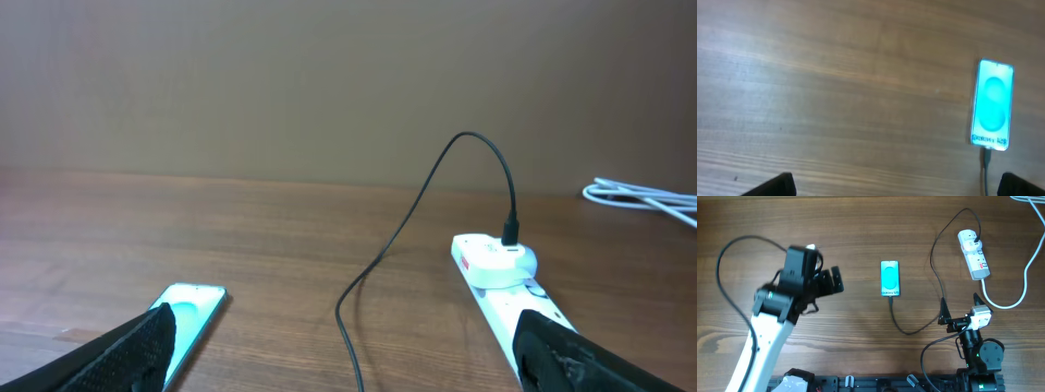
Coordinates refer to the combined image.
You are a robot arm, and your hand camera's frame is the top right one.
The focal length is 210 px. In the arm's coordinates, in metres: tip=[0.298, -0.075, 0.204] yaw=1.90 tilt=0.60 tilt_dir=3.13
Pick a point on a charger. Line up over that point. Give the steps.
Charger: at (985, 183)
Spot straight below the gripper: (863, 147)
Gap right in the image ~ 0.203 m
Gap up in the image ~ -0.060 m
Image right, in the arm's axes = (cos(yaw), sin(yaw)) = (cos(1.90), sin(1.90)) = (-0.323, 0.946)
Image up, in the arm's axes = (-sin(yaw), cos(yaw)) = (-0.946, -0.323)
Move = gap right * image right + gap up * image up = 0.203 * (-0.323, 0.946) + (-0.060) * (-0.946, -0.323) = (-0.009, 0.211) m
New position = tip + move = (0.298, -0.075) + (-0.009, 0.211) = (0.289, 0.136) m
Length of the move = sqrt((-0.009)**2 + 0.211**2) = 0.211 m
Lined up before the move (within 0.02 m)? 0.211 >= 0.02, so no
